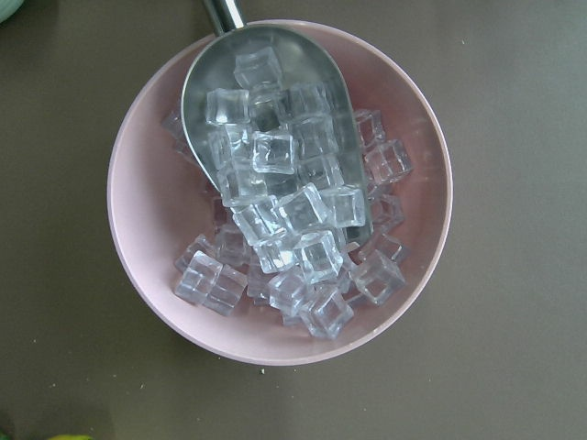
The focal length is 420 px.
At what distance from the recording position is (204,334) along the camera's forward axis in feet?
0.824

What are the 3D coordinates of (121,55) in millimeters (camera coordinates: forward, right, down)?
(356, -145, -137)

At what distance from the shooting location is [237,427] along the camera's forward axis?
33.5cm

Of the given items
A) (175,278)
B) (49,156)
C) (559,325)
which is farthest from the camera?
(49,156)

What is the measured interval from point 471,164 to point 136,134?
248 mm

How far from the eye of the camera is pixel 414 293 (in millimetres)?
236

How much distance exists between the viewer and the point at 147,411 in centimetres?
34.0

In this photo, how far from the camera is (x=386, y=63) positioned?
24.5 cm

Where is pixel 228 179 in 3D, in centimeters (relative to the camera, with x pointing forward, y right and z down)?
(25.6, -4.0, -2.4)

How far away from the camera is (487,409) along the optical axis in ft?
1.064

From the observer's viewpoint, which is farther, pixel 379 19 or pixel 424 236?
pixel 379 19

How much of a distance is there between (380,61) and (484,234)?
0.165 metres

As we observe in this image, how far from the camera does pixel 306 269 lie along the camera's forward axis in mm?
249

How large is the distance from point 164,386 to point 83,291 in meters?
0.102

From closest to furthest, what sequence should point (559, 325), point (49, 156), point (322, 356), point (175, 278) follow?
point (322, 356) → point (175, 278) → point (559, 325) → point (49, 156)

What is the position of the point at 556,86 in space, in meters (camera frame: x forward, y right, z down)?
(0.332, 0.206, -0.104)

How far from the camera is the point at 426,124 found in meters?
0.249

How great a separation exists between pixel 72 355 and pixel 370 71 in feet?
1.038

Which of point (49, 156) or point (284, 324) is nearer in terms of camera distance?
point (284, 324)

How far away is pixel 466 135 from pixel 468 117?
14mm

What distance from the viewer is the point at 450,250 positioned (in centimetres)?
33.1

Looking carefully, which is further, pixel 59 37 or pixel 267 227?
pixel 59 37

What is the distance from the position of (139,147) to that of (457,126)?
238mm
